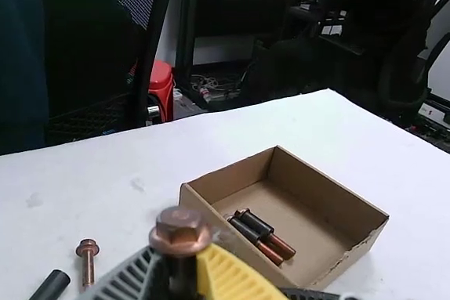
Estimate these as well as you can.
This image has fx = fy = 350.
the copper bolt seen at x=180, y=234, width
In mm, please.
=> ~19mm
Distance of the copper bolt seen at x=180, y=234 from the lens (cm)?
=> ~11.5cm
